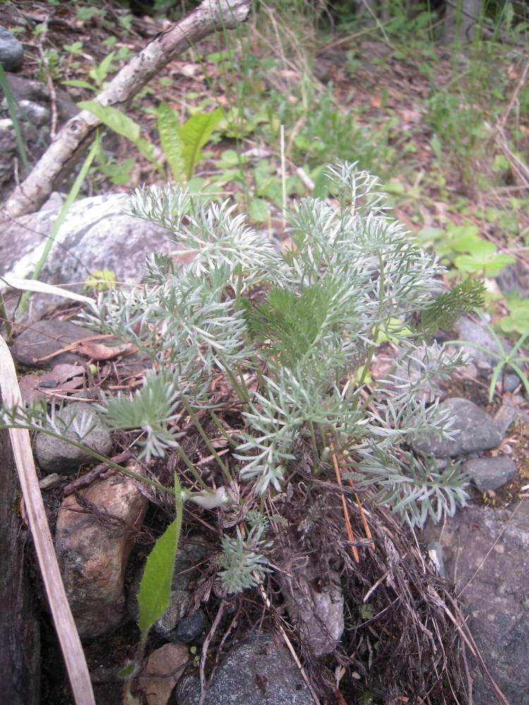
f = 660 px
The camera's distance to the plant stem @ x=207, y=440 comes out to 39 centimetres.
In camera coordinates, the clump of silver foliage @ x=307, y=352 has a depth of 36 centimetres.
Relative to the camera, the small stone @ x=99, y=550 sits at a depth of 40 centimetres.
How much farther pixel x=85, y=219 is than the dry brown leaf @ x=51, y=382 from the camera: 15 centimetres.
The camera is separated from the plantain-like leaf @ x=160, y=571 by 36 centimetres.
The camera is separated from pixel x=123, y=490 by 42 centimetres.
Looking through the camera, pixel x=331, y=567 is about 43 centimetres away.
